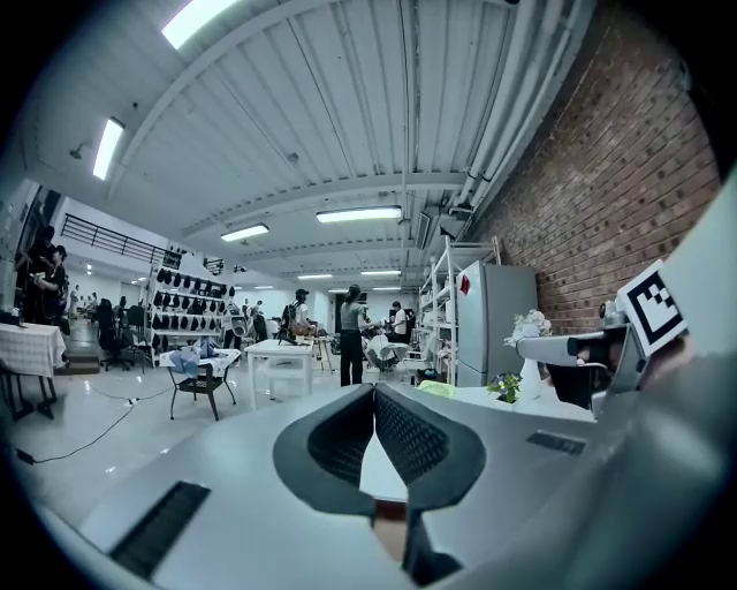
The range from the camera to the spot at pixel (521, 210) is 4.2 ft.
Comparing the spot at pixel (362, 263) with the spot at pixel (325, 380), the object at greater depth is the spot at pixel (362, 263).
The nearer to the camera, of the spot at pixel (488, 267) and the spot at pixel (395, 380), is the spot at pixel (488, 267).
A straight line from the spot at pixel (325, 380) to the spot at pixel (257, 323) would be 7.5 ft long.
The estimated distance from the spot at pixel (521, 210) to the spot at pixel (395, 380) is 9.4 ft.
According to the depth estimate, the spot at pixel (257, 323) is 12.1 ft from the camera.
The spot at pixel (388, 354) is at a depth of 10.2 ft.
